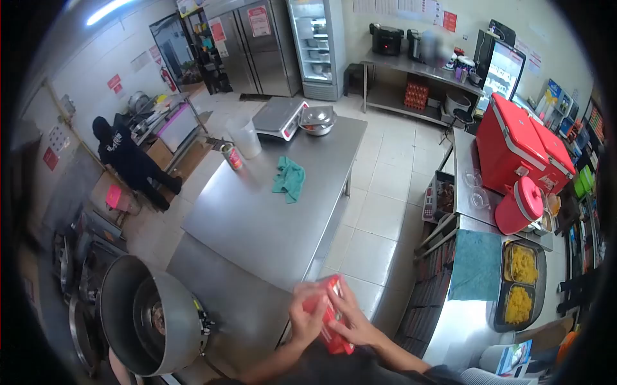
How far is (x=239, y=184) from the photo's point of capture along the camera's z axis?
3.068 ft

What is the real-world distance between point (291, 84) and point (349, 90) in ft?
2.930

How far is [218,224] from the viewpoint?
824mm

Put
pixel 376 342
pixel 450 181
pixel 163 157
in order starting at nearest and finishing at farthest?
pixel 376 342
pixel 450 181
pixel 163 157

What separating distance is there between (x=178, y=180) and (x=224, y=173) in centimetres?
172.3

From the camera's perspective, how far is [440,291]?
67.0 centimetres

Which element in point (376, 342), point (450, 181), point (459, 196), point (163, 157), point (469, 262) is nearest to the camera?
point (376, 342)

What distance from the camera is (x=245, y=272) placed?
720mm

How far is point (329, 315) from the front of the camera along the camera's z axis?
1.127 feet

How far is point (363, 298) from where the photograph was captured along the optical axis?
127.5 cm

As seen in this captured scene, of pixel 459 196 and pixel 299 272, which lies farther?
pixel 459 196

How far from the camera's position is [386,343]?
1.005 ft

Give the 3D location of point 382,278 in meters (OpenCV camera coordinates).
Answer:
(0.560, 0.696, 1.370)

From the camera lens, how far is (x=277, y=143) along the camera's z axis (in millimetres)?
1096

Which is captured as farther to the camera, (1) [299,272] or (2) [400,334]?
(2) [400,334]

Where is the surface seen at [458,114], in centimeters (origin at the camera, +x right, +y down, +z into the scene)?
(153.9, -78.3, 152.0)

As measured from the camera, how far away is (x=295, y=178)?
2.936ft

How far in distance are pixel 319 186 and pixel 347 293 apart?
1.781 feet

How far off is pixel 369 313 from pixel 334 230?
725 mm

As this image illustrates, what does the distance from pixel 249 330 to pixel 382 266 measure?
113.9 cm

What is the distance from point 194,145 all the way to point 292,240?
2614 millimetres

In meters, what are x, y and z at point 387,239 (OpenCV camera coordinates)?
(0.635, 0.416, 1.524)
